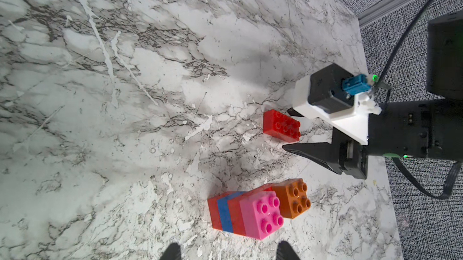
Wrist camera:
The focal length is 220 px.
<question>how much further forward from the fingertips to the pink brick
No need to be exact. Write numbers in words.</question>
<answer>seven centimetres</answer>
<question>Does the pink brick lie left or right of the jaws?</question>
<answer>right</answer>
